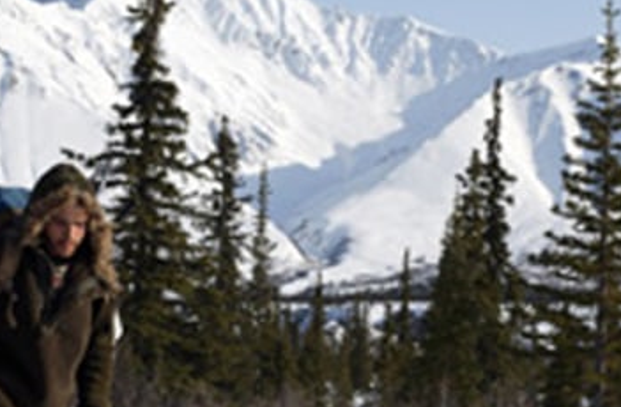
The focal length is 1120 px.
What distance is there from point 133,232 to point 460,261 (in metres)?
10.8

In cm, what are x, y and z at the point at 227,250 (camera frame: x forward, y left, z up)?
(3466, 257, -145)

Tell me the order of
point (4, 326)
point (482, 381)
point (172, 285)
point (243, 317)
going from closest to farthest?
point (4, 326), point (172, 285), point (482, 381), point (243, 317)

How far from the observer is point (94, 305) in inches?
177

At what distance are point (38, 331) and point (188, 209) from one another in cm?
1952

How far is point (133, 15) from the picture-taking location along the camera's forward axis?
24.8 meters

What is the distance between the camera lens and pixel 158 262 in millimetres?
23171

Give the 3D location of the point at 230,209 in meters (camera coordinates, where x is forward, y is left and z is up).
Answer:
(34.94, 2.47, -0.20)

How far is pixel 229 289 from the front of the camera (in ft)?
112

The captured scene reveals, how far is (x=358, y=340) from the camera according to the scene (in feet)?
253

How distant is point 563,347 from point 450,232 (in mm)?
8547

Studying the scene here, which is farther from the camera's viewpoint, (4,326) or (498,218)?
(498,218)

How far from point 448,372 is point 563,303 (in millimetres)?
4825

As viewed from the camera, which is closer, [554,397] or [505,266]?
[554,397]

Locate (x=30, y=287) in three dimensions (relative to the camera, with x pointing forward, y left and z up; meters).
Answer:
(4.20, 1.05, -0.32)

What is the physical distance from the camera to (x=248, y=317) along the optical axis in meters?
40.0

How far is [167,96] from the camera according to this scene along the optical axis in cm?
2339

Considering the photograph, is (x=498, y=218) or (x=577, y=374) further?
(x=498, y=218)

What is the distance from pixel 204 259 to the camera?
24058 mm

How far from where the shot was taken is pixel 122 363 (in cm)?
2000

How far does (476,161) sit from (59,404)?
2792 cm

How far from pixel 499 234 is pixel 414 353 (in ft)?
29.4

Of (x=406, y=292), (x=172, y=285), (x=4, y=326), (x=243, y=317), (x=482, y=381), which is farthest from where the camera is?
(x=406, y=292)
